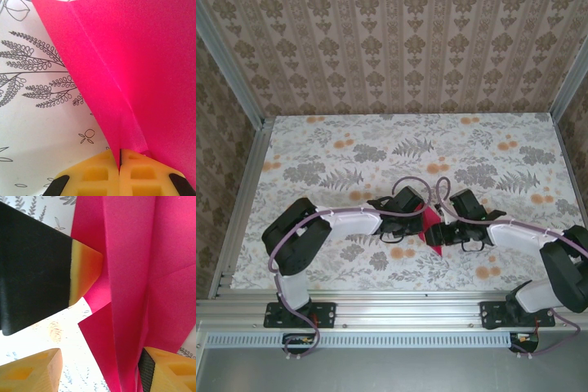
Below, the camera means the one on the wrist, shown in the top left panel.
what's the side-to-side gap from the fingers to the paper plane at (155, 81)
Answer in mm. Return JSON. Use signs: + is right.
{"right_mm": 19}
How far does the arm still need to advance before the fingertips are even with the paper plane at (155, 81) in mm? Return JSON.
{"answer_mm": 8}
